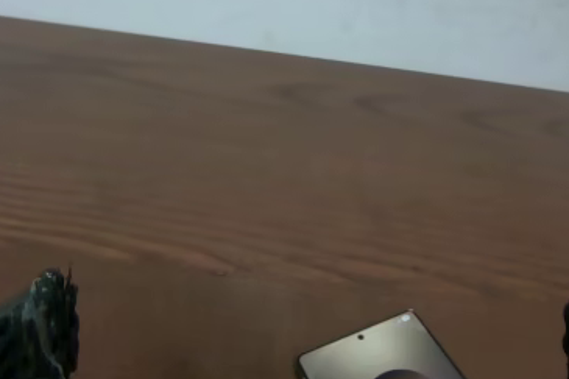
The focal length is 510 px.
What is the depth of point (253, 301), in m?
0.299
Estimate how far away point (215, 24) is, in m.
0.603
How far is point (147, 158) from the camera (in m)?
0.403
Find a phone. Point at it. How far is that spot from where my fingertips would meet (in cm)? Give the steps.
Where the fingertips would meet: pixel (327, 314), depth ≈ 9.5 cm
Phone: pixel (382, 373), depth ≈ 25.9 cm
Ahead = object depth − fingertip depth = 25.9 − 9.5 = 16.4 cm
Right of the fingertips ≈ 2.7 cm
Down from the fingertips ≈ 8.9 cm
Total distance = √(ahead² + right² + down²) = √(16.4² + 2.7² + 8.9²) = 18.9 cm
